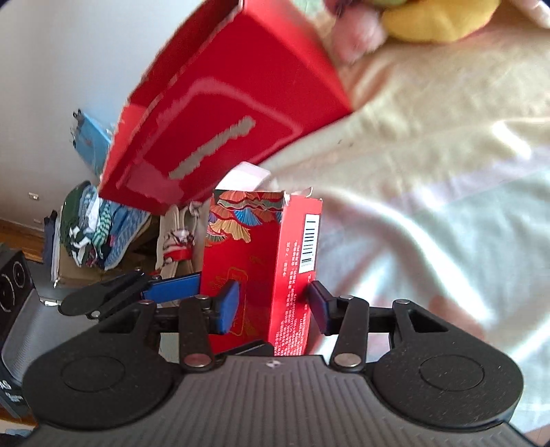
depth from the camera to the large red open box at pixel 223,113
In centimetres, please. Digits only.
18.8
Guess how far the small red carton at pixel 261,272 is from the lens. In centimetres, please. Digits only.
13.1
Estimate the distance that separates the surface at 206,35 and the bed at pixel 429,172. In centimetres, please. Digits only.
31.8
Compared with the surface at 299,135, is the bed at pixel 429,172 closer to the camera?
Yes.
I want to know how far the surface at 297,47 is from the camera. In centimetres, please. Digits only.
14.6
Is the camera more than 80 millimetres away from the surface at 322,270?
Yes.
